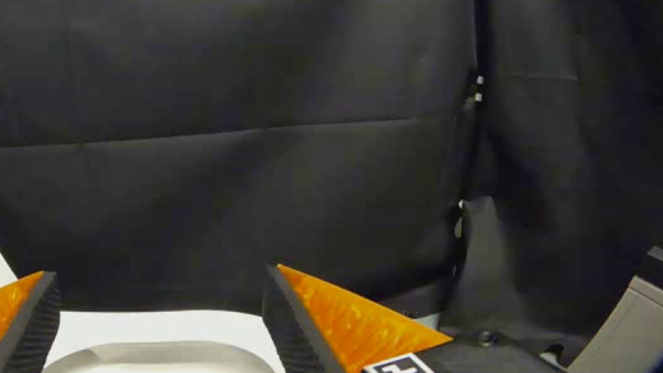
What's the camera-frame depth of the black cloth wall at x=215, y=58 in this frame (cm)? That's 68.9cm.
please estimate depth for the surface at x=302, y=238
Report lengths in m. The depth is 0.884m.
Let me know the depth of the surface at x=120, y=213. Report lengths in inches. It's 28.1in away.
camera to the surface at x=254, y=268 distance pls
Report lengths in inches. About 34.1in from the camera.
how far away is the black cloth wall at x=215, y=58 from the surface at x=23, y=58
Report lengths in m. approx 0.353m
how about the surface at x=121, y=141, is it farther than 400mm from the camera yes
